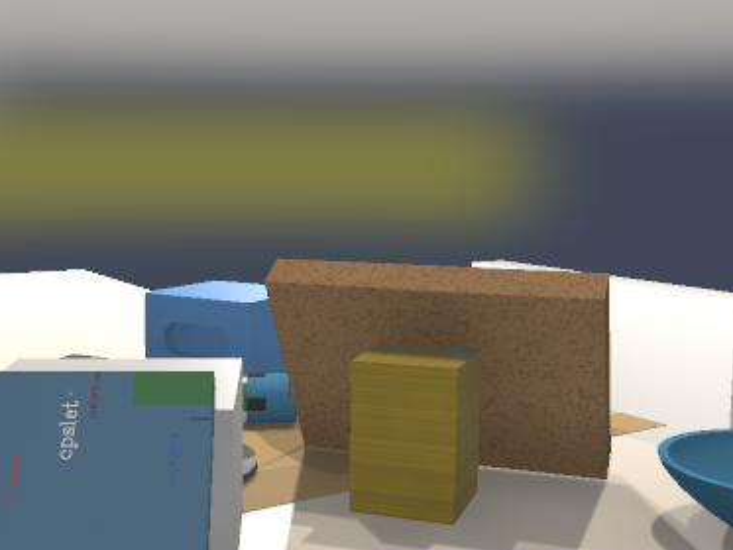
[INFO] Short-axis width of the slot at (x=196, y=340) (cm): 2.0 centimeters
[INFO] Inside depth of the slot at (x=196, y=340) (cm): 0.7 centimeters
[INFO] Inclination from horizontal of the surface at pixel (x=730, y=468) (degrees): 42 degrees
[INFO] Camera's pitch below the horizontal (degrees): 7 degrees
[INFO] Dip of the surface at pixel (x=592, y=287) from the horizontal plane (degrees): 30 degrees
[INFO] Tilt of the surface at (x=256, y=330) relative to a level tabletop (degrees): 90 degrees
